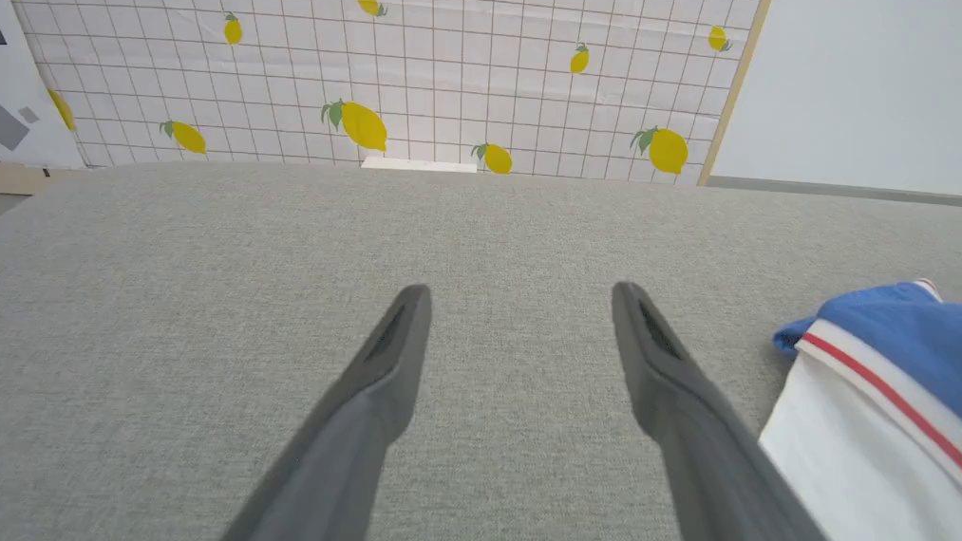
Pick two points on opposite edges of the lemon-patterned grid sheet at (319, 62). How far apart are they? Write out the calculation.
True size ~ 125.6 cm
Opposite edges: (35, 62), (742, 62)
Size in the image = 742 - 35 = 707 px
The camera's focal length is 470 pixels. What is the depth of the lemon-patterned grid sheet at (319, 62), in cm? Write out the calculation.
Depth = focal length * true size / size in the image = 470 * 125.6 / 707 = 83.5 cm
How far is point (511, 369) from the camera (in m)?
0.218
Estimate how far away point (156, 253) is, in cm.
27.7
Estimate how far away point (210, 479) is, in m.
0.170
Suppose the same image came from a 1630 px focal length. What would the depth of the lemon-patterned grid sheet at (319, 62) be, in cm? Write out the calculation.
Depth = focal length * true size / size in the image = 1630 * 125.6 / 707 = 289.6 cm
